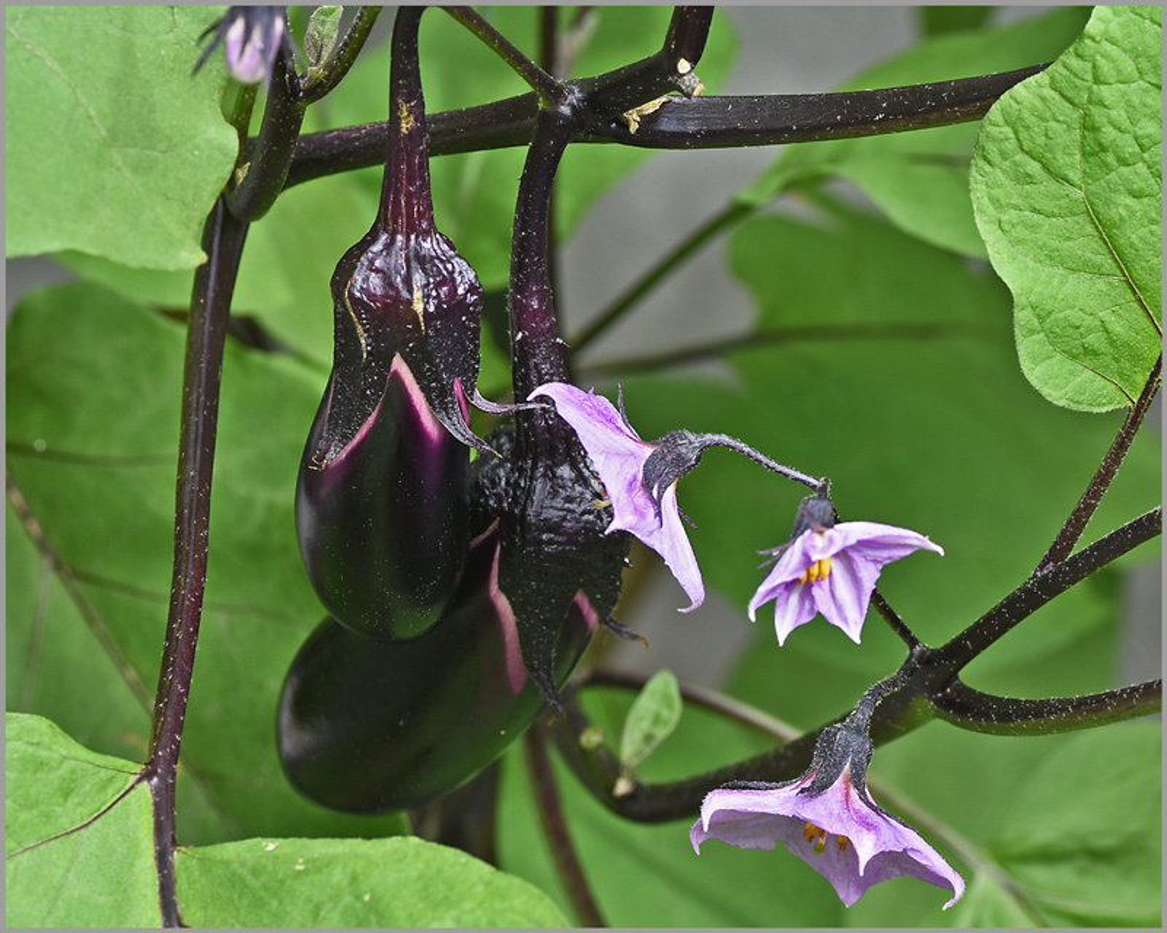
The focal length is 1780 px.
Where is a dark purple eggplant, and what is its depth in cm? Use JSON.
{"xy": [393, 401], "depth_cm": 29.2}
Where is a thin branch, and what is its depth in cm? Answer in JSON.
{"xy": [677, 124], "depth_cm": 30.8}
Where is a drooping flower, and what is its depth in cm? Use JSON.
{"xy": [829, 822], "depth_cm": 28.4}
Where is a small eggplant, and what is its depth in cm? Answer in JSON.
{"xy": [416, 697], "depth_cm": 34.1}
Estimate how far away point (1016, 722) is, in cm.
31.3
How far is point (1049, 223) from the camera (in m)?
0.31
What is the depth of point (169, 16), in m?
0.32
